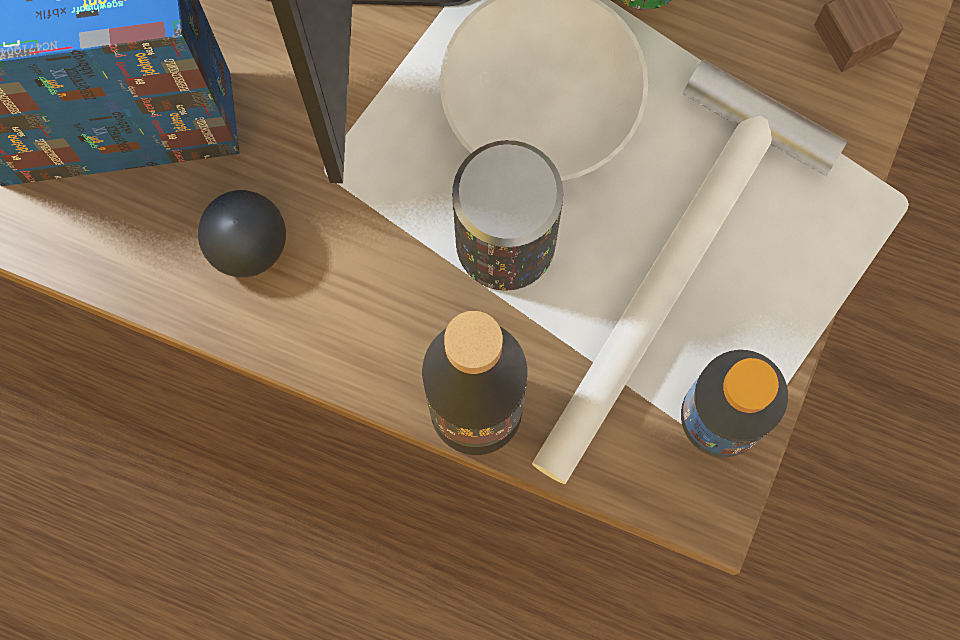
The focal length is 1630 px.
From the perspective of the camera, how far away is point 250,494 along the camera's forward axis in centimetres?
165.9

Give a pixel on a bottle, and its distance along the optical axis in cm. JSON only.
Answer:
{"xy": [734, 403], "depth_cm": 94.4}

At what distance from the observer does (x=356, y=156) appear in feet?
3.61

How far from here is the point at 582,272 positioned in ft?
3.55

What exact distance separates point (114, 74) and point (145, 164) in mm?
164

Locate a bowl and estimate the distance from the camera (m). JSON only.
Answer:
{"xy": [546, 80], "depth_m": 1.106}

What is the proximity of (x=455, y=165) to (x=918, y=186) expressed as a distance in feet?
2.59

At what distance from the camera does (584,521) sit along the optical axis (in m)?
1.65

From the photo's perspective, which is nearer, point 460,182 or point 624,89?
point 460,182

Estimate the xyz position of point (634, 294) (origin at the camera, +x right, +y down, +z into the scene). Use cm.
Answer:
(10.2, -1.7, 107.8)

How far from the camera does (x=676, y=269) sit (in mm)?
1056

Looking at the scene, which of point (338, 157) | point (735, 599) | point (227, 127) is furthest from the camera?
point (735, 599)

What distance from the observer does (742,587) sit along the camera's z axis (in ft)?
5.37

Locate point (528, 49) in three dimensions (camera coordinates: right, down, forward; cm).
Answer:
(3.3, -18.4, 111.0)

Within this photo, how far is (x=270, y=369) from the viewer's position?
1070mm

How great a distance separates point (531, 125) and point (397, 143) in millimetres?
91

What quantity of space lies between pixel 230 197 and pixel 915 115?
94.5 cm

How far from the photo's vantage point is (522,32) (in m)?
1.11

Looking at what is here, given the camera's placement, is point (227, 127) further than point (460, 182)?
Yes
